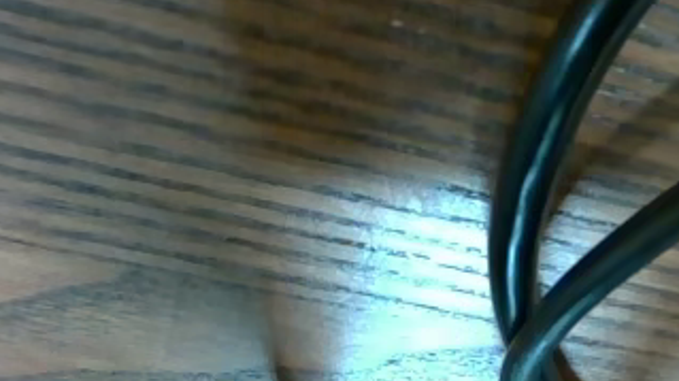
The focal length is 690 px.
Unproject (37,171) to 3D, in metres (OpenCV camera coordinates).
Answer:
(-0.030, -0.002, 0.077)

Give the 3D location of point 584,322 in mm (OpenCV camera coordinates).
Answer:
(29, 15, 77)

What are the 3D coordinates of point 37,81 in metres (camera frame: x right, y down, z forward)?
(-0.027, -0.010, 0.070)

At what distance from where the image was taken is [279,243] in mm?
77

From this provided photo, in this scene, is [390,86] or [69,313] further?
[69,313]

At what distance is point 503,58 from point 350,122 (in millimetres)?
16

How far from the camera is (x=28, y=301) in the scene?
90 mm

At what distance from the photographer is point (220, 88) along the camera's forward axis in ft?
0.22

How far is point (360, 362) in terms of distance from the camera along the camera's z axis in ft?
0.29

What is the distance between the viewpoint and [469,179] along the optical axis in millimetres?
68

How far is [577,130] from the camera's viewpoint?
62 millimetres

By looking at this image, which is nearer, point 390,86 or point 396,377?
point 390,86

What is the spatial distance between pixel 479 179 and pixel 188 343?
0.148 ft

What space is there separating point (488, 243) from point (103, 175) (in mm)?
40

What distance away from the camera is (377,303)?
0.08 meters

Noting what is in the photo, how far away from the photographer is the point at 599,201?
6.7cm

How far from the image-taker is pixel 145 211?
0.08 m

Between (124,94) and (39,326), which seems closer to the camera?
(124,94)

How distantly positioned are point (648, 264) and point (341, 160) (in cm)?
3.5

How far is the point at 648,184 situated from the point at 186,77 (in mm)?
45
